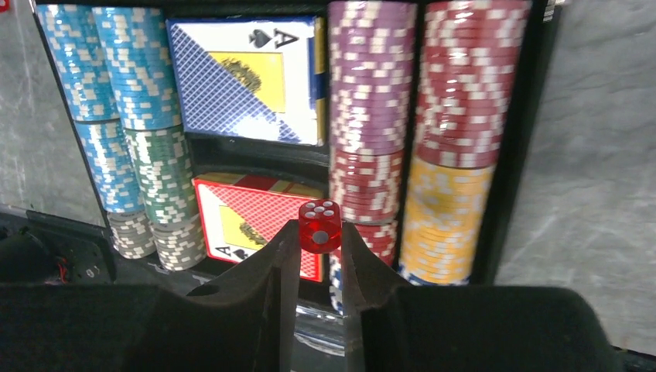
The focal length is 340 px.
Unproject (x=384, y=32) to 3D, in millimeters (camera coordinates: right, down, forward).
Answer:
(21, -64, 141)

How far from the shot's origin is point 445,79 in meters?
0.141

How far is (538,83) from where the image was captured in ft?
0.456

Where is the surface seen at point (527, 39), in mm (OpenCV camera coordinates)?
(78, -58, 135)

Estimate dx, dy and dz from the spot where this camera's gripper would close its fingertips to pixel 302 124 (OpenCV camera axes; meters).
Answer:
(-0.012, -0.051, 0.034)

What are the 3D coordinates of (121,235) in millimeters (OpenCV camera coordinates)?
(-165, 39, 258)

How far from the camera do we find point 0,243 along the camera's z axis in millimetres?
349

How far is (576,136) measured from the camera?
173mm

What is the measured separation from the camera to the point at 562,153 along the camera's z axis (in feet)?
0.587

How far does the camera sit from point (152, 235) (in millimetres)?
265

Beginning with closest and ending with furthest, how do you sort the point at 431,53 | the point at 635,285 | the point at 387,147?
the point at 431,53 → the point at 387,147 → the point at 635,285

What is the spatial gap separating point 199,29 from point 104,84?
83 mm

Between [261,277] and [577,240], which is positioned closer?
[261,277]

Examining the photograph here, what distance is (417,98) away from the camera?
159 mm

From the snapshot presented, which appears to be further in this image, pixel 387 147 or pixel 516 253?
pixel 516 253

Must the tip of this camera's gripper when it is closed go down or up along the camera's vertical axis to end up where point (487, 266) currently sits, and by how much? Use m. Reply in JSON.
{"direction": "down", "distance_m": 0.025}

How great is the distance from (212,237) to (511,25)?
0.719 feet

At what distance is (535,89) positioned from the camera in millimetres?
140

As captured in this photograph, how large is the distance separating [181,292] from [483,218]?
295 millimetres

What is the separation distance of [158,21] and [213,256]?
6.31 inches

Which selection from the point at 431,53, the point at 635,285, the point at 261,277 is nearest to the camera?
the point at 261,277

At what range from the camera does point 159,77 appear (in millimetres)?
199

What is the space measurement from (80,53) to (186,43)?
0.073 meters

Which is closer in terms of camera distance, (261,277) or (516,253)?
(261,277)

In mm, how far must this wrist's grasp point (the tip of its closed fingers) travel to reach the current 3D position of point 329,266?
88

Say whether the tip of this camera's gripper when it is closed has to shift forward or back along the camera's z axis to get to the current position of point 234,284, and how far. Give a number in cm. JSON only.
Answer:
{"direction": "back", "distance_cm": 7.1}

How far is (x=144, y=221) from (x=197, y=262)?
2.06 inches
